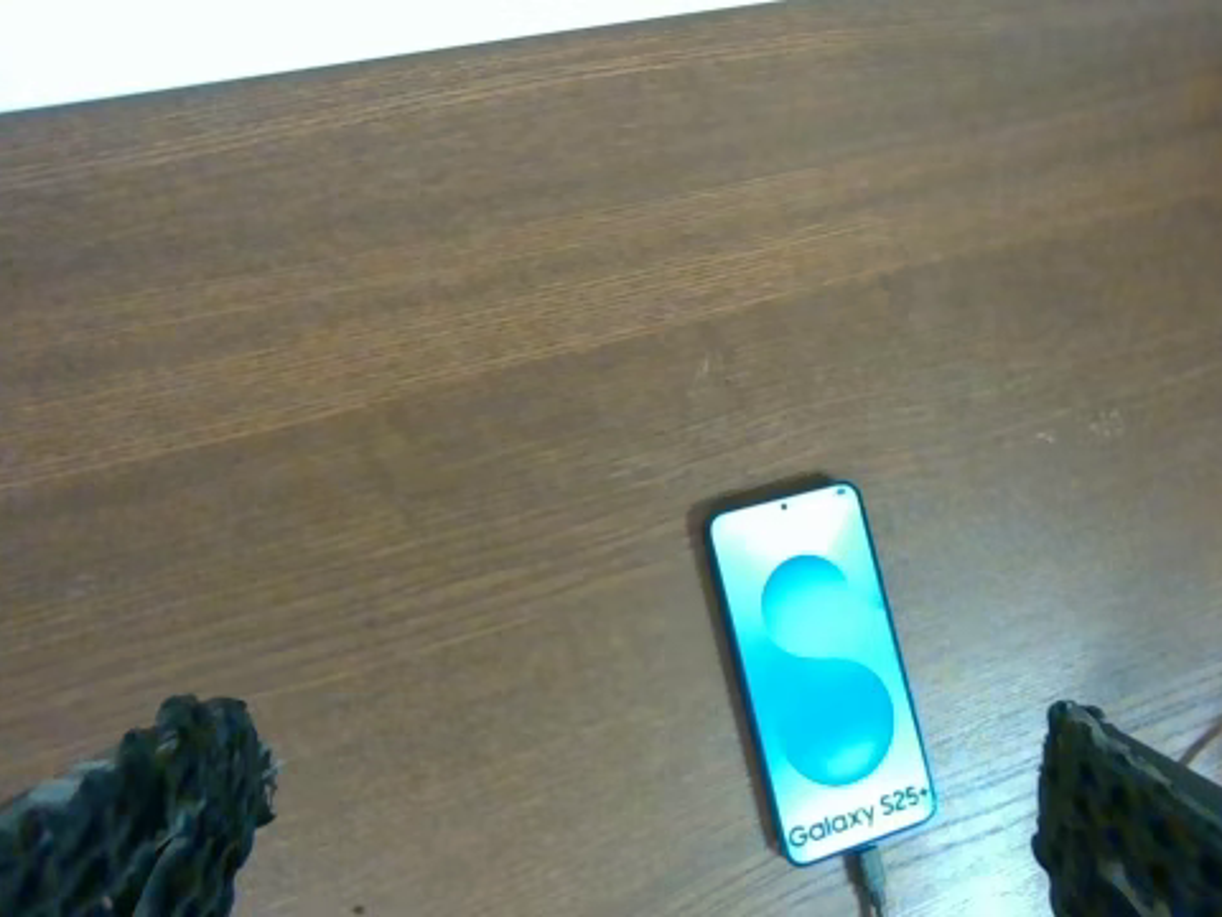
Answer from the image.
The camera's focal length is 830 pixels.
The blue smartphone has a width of 7.4 cm.
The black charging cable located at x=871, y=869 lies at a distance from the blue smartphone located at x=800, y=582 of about 13.2 cm.
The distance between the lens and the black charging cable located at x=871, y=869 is 36.7 cm.
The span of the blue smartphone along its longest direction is 15.6 cm.
